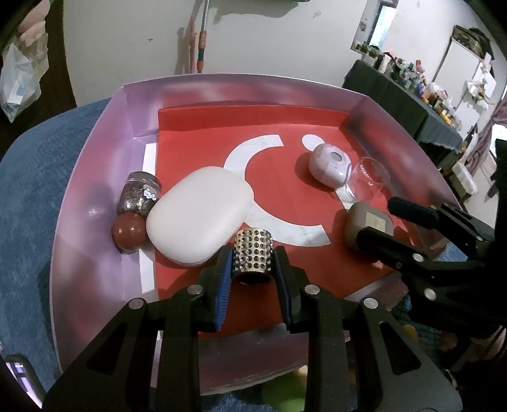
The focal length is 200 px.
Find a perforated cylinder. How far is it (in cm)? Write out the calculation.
Location: (253, 254)
Endpoints: (235, 255), (271, 256)
Size in pixels = √((271 - 235)² + (256 - 255)²) = 36 px
True size ≈ 2.1 cm
Depth = focal length · true size / size in pixels = 200 · 2.1 / 36 = 11.7 cm
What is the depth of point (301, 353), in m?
0.10
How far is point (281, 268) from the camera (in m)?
0.09
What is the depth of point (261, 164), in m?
0.19
